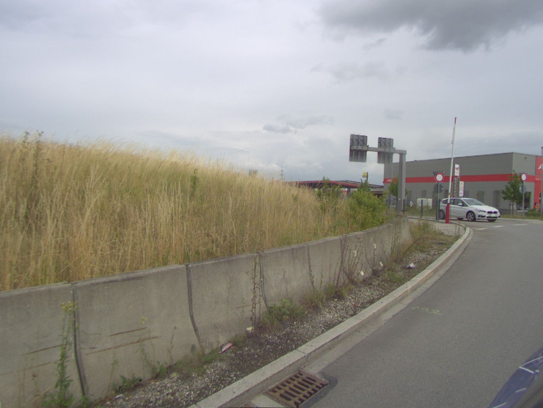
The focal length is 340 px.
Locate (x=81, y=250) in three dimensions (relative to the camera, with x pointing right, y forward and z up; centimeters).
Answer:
(-243, 422, -57)

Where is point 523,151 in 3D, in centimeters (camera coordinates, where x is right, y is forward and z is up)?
(3725, 5123, 744)

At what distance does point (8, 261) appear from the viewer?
10.9 feet

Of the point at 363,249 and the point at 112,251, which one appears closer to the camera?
the point at 112,251

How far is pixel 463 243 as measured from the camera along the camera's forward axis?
1038cm

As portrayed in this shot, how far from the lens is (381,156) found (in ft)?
132

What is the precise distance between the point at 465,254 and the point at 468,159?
5608cm

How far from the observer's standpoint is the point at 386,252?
7168mm

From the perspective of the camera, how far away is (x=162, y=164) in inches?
341

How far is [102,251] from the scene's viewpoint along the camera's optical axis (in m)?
4.23

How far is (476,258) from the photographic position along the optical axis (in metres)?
8.07

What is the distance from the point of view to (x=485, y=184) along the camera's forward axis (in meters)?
54.3

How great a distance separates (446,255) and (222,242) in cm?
569

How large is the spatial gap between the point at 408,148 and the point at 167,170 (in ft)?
123

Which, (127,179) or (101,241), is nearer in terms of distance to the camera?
(101,241)

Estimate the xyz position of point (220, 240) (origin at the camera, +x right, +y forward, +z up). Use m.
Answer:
(-0.81, 5.26, -0.56)

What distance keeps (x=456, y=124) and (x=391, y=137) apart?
71.9 feet

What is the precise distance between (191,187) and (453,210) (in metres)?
21.9

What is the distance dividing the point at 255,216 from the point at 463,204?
2095 cm

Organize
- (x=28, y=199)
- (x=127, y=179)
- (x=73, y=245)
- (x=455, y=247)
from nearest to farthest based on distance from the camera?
(x=73, y=245)
(x=28, y=199)
(x=127, y=179)
(x=455, y=247)

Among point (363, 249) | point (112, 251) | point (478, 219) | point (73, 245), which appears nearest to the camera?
point (73, 245)

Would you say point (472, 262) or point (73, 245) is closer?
point (73, 245)

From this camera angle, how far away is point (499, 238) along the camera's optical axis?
11849 millimetres
